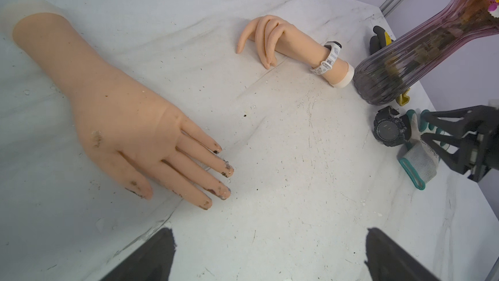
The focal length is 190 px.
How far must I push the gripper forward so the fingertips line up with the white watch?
Approx. 10.9 in.
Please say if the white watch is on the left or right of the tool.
Right.
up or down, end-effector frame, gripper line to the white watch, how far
1.5 in up.
